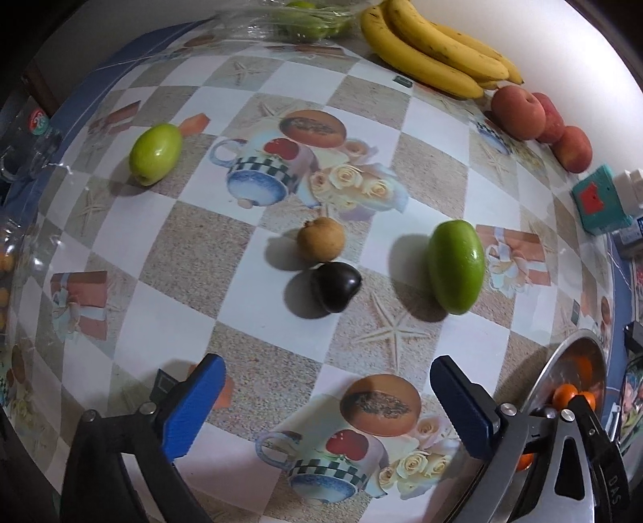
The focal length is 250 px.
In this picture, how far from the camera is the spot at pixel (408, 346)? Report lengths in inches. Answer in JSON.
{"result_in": 5.6}

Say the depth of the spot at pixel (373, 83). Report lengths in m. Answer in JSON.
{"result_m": 0.181}

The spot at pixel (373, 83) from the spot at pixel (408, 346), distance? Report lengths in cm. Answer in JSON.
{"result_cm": 23.8}

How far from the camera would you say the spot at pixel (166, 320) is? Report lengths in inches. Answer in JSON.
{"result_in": 5.1}

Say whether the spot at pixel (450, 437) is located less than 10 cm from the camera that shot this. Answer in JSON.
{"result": false}

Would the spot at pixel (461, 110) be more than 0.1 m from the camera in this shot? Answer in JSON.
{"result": true}

